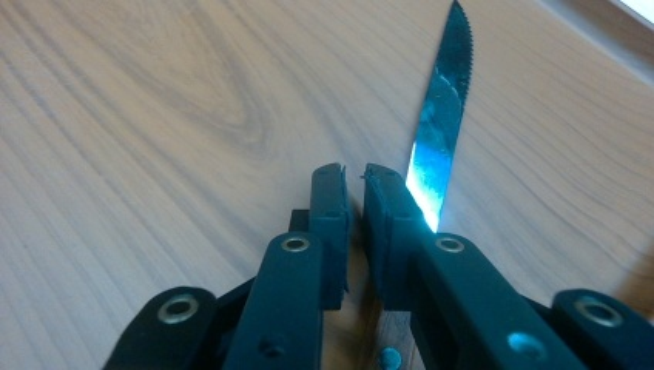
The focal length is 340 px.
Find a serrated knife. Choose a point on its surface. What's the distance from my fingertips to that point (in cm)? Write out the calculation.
Where the fingertips would meet: pixel (352, 210), depth ≈ 11.2 cm
Serrated knife: pixel (438, 130), depth ≈ 12.2 cm
Forward = object depth - fingertip depth = 12.2 - 11.2 = 1.0 cm
Right of the fingertips ≈ 3.2 cm
Down from the fingertips ≈ -2.9 cm
Straight-line distance = sqrt(forward^2 + right^2 + down^2) = sqrt(1.0^2 + 3.2^2 + (-2.9)^2) = 4.4 cm
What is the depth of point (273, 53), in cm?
13.1
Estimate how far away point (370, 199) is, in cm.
8.8
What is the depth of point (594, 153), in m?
0.121
